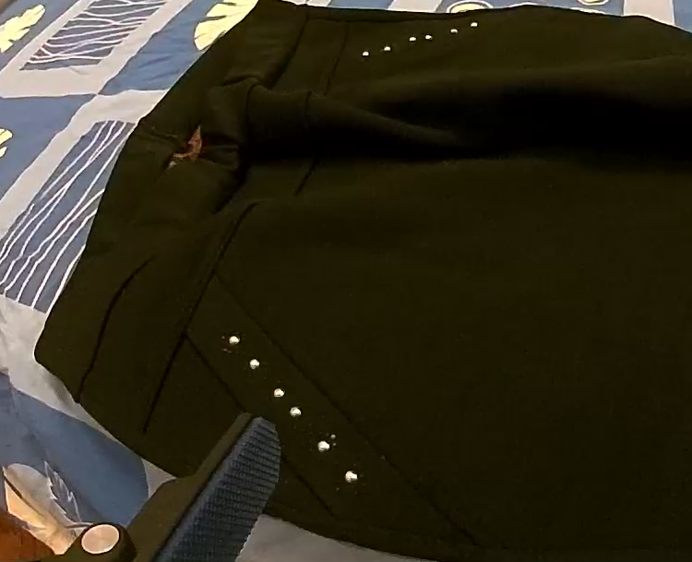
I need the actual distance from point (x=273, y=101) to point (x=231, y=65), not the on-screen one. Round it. 7 cm.
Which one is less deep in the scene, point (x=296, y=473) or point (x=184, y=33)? Point (x=296, y=473).
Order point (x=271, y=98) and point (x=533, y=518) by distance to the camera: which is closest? Point (x=533, y=518).
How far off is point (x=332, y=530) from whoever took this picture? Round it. 19 cm.
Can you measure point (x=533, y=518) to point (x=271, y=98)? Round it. 25 cm.
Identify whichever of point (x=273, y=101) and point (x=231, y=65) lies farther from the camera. Point (x=231, y=65).
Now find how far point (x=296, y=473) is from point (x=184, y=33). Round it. 41 cm.
